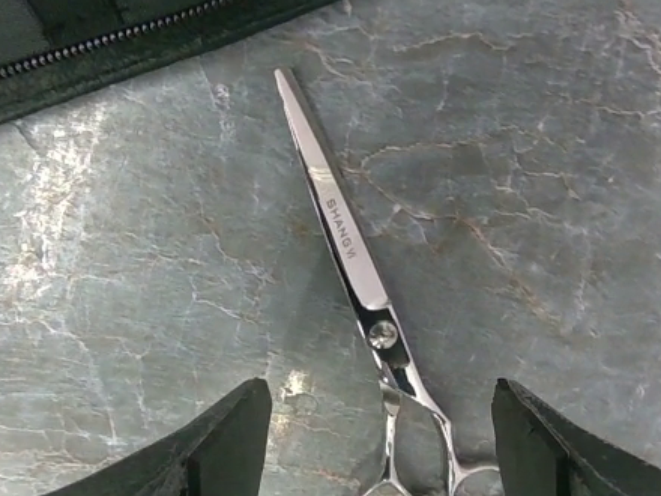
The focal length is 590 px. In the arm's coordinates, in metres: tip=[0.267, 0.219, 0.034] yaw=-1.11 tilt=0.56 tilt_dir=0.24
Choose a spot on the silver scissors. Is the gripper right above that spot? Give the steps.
Silver scissors: pixel (400, 384)
Where the gripper would land: (371, 360)
Offset right in the image ≈ 0.009 m
Offset up in the image ≈ -0.008 m
Image right, in the arm's axes = (cos(yaw), sin(yaw)) = (cos(-1.11), sin(-1.11)) = (0.445, -0.896)
Image up, in the arm's axes = (-sin(yaw), cos(yaw)) = (0.896, 0.445)
Move = offset right × image right + offset up × image up = 0.009 × (0.445, -0.896) + (-0.008) × (0.896, 0.445) = (-0.003, -0.012) m
Target = tip + move = (0.267, 0.219) + (-0.003, -0.012) = (0.264, 0.207) m
Distance to move = √((-0.003)² + (-0.012)²) = 0.012 m
Lined up (within 0.02 m)? 0.012 < 0.02, so yes
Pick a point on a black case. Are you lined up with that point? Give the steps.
Black case: pixel (20, 33)
Where the gripper would land: (371, 360)
Offset right in the image ≈ -0.074 m
Offset up in the image ≈ 0.085 m
Image right, in the arm's axes = (cos(yaw), sin(yaw)) = (cos(-1.11), sin(-1.11)) = (0.445, -0.896)
Image up, in the arm's axes = (-sin(yaw), cos(yaw)) = (0.896, 0.445)
Move = offset right × image right + offset up × image up = -0.074 × (0.445, -0.896) + 0.085 × (0.896, 0.445) = (0.043, 0.104) m
Target = tip + move = (0.267, 0.219) + (0.043, 0.104) = (0.310, 0.323) m
Distance to move = √(0.043² + 0.104²) = 0.113 m
Lined up (within 0.02 m)? 0.113 ≥ 0.02, so no
